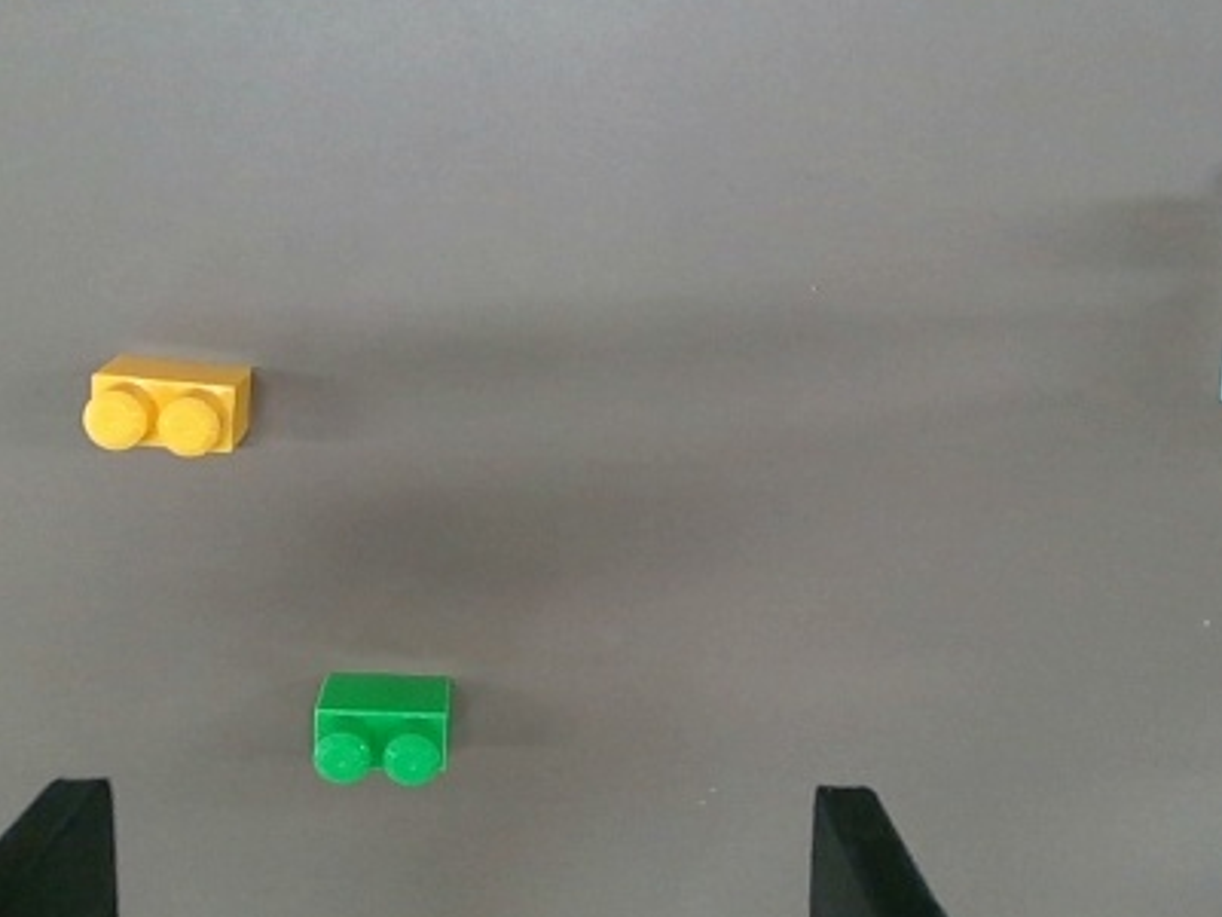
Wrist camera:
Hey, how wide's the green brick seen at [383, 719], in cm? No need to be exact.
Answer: Approx. 6 cm
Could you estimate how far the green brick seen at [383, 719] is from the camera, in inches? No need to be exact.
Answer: Approx. 22 in
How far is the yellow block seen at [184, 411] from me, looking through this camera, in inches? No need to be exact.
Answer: Approx. 20 in
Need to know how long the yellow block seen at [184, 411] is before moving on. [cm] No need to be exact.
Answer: Approx. 7 cm
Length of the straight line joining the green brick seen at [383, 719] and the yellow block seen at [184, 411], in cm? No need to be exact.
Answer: Approx. 17 cm
